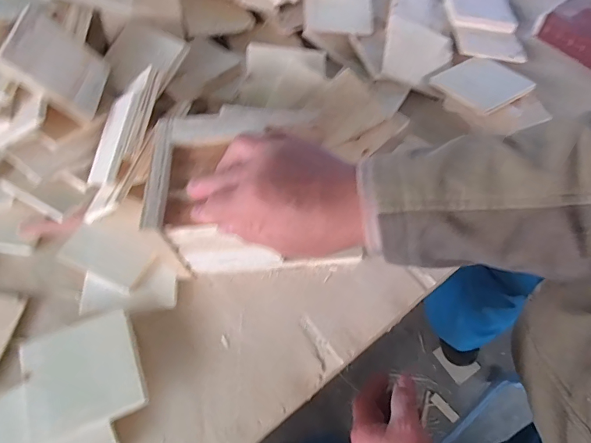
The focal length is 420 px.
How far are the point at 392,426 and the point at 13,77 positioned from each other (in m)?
0.50

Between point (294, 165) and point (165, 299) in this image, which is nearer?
point (294, 165)

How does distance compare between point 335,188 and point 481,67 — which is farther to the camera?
point 481,67

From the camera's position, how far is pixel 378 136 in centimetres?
50.0

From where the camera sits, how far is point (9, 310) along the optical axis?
449mm

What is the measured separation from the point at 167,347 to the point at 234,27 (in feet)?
1.45

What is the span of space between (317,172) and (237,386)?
0.711 feet

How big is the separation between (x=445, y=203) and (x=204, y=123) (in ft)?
0.81

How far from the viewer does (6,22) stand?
0.47m

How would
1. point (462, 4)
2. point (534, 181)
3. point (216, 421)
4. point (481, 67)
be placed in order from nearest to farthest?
point (534, 181) → point (216, 421) → point (481, 67) → point (462, 4)

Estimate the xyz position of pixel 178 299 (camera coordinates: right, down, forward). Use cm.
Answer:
(-11.9, 8.0, 44.0)

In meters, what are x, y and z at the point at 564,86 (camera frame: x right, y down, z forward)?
(0.369, -0.185, 0.549)

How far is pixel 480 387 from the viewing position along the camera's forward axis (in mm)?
955

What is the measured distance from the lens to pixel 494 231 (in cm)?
27.8

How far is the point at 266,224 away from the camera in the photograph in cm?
31.2

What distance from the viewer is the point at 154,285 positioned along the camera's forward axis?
446mm

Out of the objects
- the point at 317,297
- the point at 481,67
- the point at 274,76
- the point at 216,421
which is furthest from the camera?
the point at 481,67

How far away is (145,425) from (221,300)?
0.13 m

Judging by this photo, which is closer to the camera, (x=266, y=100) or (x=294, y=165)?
(x=294, y=165)

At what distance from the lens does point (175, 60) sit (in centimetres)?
51.3

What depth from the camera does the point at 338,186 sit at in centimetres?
30.3

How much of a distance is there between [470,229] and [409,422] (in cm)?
22.8

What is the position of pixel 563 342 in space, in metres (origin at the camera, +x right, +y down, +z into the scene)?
(0.293, 0.132, 0.433)
